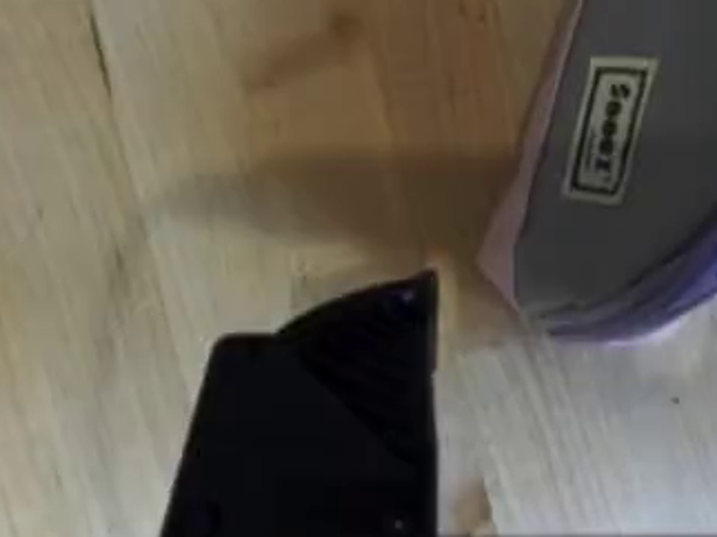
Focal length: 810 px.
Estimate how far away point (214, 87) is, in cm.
28.2
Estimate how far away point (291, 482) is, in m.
0.111
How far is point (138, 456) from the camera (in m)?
0.283
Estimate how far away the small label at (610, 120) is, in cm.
22.6
